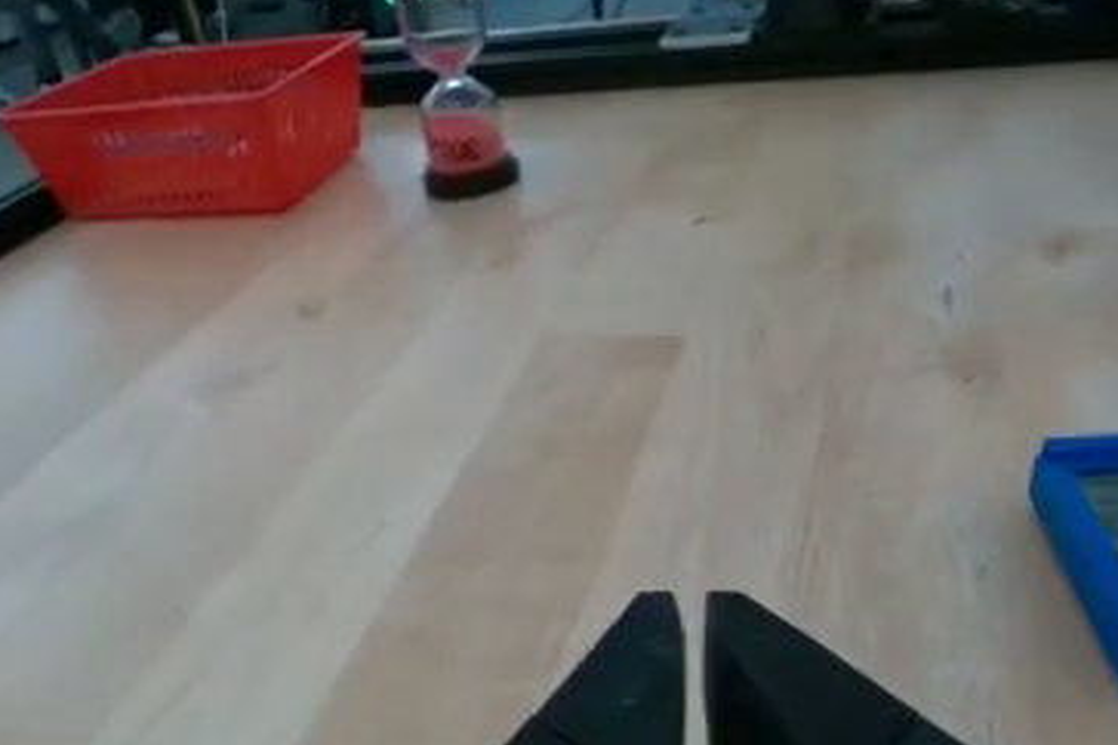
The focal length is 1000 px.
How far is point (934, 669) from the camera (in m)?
0.193
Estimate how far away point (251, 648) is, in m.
0.225
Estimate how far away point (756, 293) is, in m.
0.333
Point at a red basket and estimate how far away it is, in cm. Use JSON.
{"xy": [195, 130], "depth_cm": 44.7}
